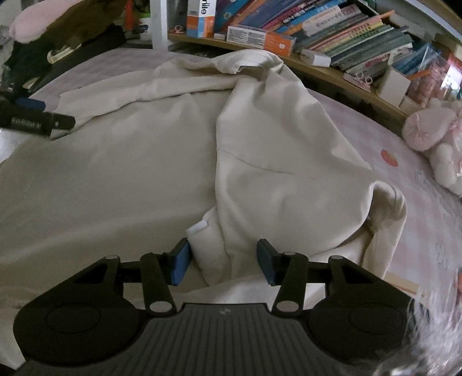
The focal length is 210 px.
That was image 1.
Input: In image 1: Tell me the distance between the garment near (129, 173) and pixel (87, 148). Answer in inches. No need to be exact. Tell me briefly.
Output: Around 3 in, point to point.
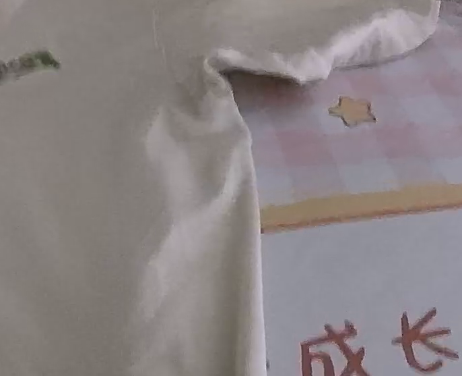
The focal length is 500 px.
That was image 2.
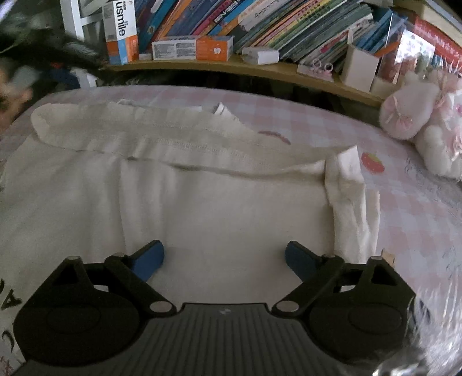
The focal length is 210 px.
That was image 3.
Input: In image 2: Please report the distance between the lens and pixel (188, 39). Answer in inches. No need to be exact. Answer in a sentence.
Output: That's 13 in.
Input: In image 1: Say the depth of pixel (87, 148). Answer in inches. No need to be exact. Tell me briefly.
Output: Roughly 9 in from the viewpoint.
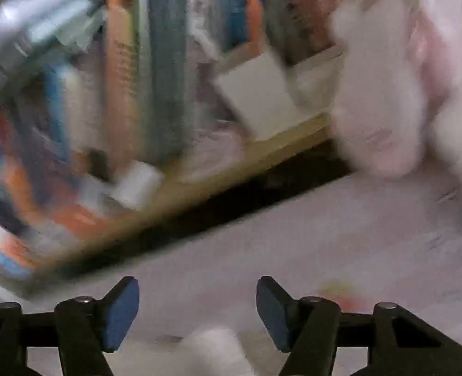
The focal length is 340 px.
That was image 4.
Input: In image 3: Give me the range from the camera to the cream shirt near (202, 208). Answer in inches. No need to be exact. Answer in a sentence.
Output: It's roughly 7 in from the lens.
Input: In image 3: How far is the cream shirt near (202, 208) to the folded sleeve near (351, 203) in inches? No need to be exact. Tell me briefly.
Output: Best guess: 5 in.
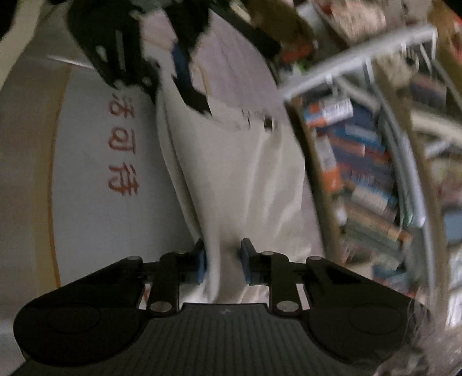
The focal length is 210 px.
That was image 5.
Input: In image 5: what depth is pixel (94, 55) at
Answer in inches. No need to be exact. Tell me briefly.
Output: 4 in from the camera.
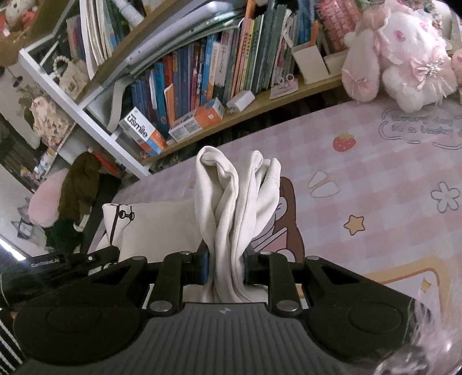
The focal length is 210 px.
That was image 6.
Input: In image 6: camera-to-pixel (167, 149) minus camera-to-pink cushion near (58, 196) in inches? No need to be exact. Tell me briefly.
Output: -5 in.
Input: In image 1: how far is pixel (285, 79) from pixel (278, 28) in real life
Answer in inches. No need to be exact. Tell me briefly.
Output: Roughly 9 in.
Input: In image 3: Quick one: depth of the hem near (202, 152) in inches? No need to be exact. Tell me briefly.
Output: Close to 8 in.
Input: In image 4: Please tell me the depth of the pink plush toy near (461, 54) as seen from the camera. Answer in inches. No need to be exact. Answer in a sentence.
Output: I'd estimate 6 in.
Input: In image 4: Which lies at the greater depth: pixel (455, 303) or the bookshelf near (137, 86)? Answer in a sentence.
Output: The bookshelf near (137, 86) is deeper.
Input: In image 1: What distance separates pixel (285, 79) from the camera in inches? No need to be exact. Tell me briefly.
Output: Approximately 11 in.
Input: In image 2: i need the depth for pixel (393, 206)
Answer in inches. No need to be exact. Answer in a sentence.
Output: Its depth is about 9 in.
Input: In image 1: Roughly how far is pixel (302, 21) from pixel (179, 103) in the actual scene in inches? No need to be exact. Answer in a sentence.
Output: I'd say 14 in.
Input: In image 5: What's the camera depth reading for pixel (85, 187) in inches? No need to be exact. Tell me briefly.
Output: Maybe 5 in.
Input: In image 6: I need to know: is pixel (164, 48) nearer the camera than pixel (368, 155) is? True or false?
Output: False
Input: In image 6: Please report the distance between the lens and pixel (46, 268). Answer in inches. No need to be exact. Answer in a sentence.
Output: Its depth is about 6 in.
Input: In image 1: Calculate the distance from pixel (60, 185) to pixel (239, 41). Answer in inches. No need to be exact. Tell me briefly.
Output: Looks like 17 in.
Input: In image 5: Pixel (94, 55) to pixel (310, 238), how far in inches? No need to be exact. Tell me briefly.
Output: Best guess: 19 in.
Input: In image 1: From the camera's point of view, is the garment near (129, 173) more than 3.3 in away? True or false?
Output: True
